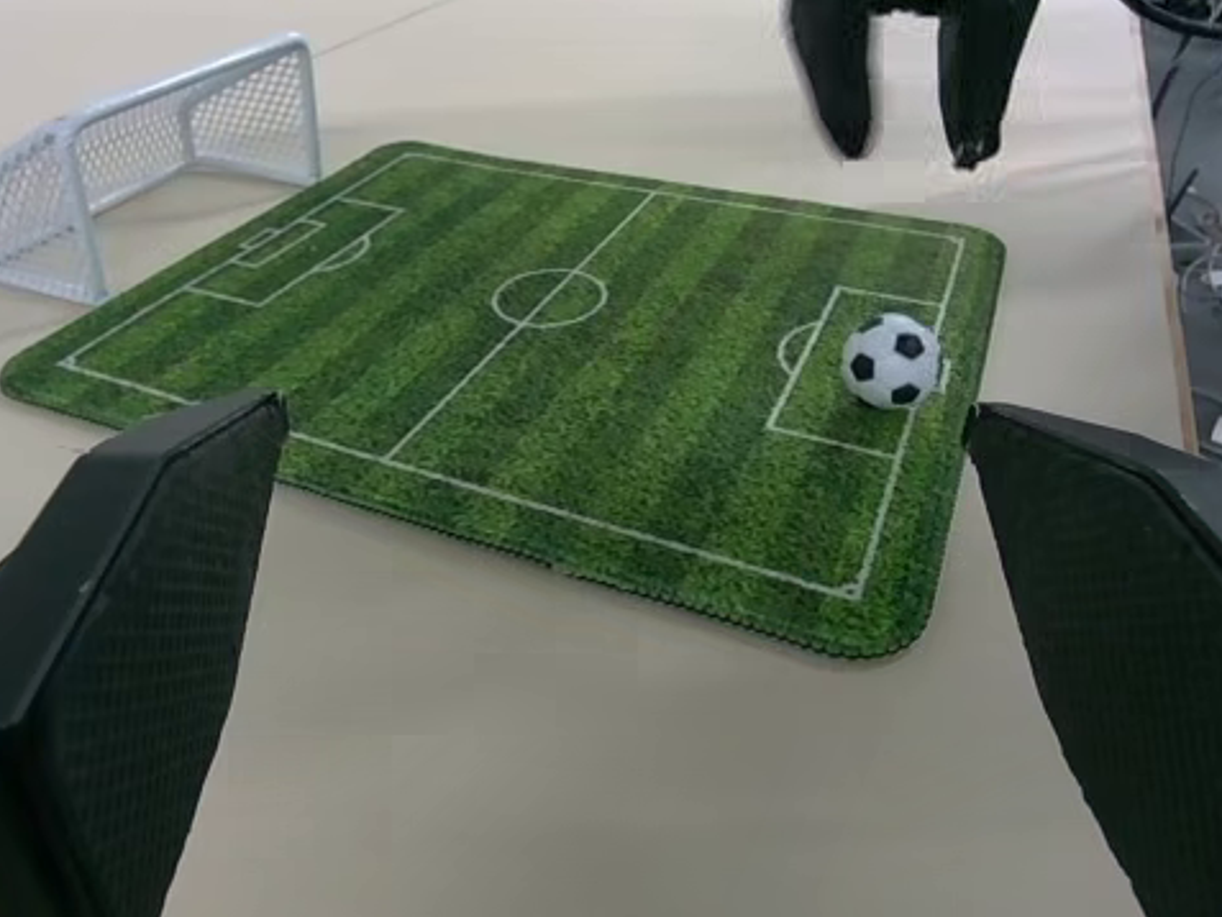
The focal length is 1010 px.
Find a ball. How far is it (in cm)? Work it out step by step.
Position in the image: (892, 359)
Edge pixels: (841, 361), (941, 361)
Apparent span = 941 - 841 = 100 px
True span: about 2.3 cm
Depth = focal length * true span / apparent span = 1010 * 2.3 / 100 = 23.2 cm
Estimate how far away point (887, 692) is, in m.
0.168
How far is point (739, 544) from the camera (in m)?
0.199
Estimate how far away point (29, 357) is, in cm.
27.5
